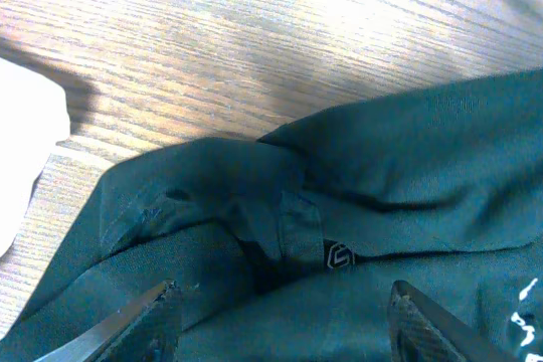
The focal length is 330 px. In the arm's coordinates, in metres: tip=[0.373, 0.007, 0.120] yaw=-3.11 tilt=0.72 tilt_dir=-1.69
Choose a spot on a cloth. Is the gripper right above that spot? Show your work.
Cloth: at (11, 102)
Spot straight below the gripper: (255, 280)
Error right in the image ≈ -0.154 m
Error up in the image ≈ 0.105 m
Image right, in the arm's axes = (cos(yaw), sin(yaw)) = (cos(-3.11), sin(-3.11)) = (-1.000, -0.032)
Image up, in the arm's axes = (-sin(yaw), cos(yaw)) = (0.032, -1.000)
Move = error right · image right + error up · image up = -0.154 · (-1.000, -0.032) + 0.105 · (0.032, -1.000) = (0.157, -0.100) m
Goal = tip + move = (0.373, 0.007) + (0.157, -0.100) = (0.530, -0.093) m
Distance to move = √(0.157² + (-0.100)²) = 0.186 m
Lined up (within 0.02 m)? 0.186 ≥ 0.02, so no
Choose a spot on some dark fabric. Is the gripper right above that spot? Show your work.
Dark fabric: at (429, 181)
Spot straight below the gripper: (255, 280)
Error right in the image ≈ 0.111 m
Error up in the image ≈ 0.063 m
Image right, in the arm's axes = (cos(yaw), sin(yaw)) = (cos(-3.11), sin(-3.11)) = (-1.000, -0.032)
Image up, in the arm's axes = (-sin(yaw), cos(yaw)) = (0.032, -1.000)
Move = error right · image right + error up · image up = 0.111 · (-1.000, -0.032) + 0.063 · (0.032, -1.000) = (-0.109, -0.067) m
Goal = tip + move = (0.373, 0.007) + (-0.109, -0.067) = (0.264, -0.060) m
Distance to move = √((-0.109)² + (-0.067)²) = 0.128 m
Lined up (within 0.02 m)? 0.128 ≥ 0.02, so no
